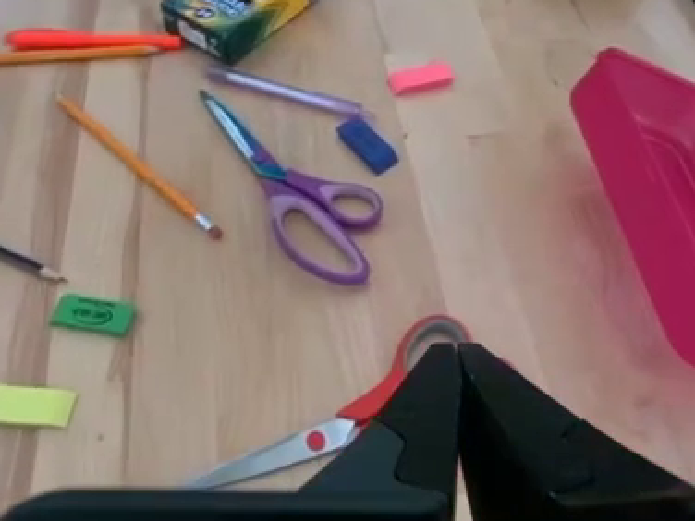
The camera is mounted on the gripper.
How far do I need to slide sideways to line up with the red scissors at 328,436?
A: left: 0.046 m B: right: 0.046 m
A: left: 0.046 m
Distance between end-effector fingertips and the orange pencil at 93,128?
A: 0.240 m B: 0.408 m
B: 0.408 m
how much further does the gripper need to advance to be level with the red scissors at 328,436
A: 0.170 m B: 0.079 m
A: 0.170 m
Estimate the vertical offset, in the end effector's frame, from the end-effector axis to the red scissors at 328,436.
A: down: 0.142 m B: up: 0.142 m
A: down: 0.142 m
